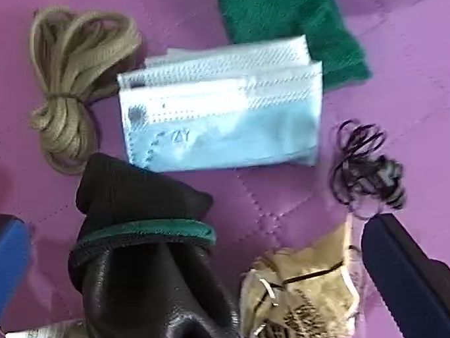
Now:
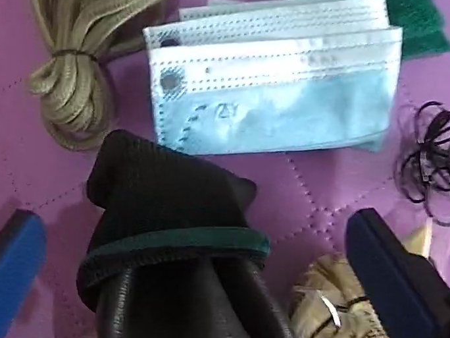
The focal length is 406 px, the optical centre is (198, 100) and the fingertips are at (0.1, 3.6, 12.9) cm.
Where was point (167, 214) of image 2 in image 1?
[133, 212]
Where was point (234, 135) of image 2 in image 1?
[187, 155]
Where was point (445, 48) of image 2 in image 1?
[367, 76]
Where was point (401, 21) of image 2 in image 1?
[325, 56]
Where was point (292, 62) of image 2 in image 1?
[231, 96]
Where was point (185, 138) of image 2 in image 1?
[149, 159]
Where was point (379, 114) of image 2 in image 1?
[307, 134]
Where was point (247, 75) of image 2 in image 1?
[194, 108]
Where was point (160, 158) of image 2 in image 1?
[130, 173]
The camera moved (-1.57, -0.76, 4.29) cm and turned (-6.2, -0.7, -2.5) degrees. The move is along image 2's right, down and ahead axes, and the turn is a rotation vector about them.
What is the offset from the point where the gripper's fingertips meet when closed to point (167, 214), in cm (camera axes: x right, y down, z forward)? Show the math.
Match in image 1: (133, 212)
Lens distortion: small
Corrected for the turn = (133, 212) rotated by (6.2, 0.7, 2.5) degrees = (136, 163)
Disparity in y = 163 − 214 = -51 px
Pixels from centre = 163 − 100 = 63 px
Depth = (focal length × move down − pixels from centre × move ahead) ÷ disparity = (406 × (-0.76) − 63 × 4.29) ÷ (-51) = (-308.56 − 270.27) ÷ (-51) = -578.83 ÷ (-51) = 11.3 cm
Right of the camera = (x − centre x) × depth ÷ focal length = (167 − 198) × 11.3 ÷ 406 = -0.9 cm
Down from the camera = (y − centre y) × depth ÷ focal length = (214 − 100) × 11.3 ÷ 406 = 3.2 cm
From the fingertips = (right, down, depth) − fingertips = (-0.9, 3.2, 11.3) − (0.1, 3.6, 12.9) = (-1.0, -0.4, -1.6) cm
Is that point where the fingertips would close? yes
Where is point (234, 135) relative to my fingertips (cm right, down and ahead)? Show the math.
Match in image 1: (187, 155)
Lens distortion: small
Corrected for the turn = (187, 155) rotated by (6.2, 0.7, 2.5) degrees = (191, 110)
Disparity in x = 191 − 234 = -43 px
Pixels from centre = 191 − 198 = -7 px
Depth = (focal length × move right − pixels from centre × move ahead) ÷ disparity = (406 × (-1.57) − (-7) × 4.29) ÷ (-43) = (-637.42 − (-30.03)) ÷ (-43) = -607.39 ÷ (-43) = 14.1 cm
Right of the camera = (x − centre x) × depth ÷ focal length = (234 − 198) × 14.1 ÷ 406 = 1.3 cm
Down from the camera = (y − centre y) × depth ÷ focal length = (135 − 100) × 14.1 ÷ 406 = 1.2 cm
From the fingertips = (right, down, depth) − fingertips = (1.3, 1.2, 14.1) − (0.1, 3.6, 12.9) = (1.2, -2.4, 1.2) cm
Is that point where the fingertips would close? no
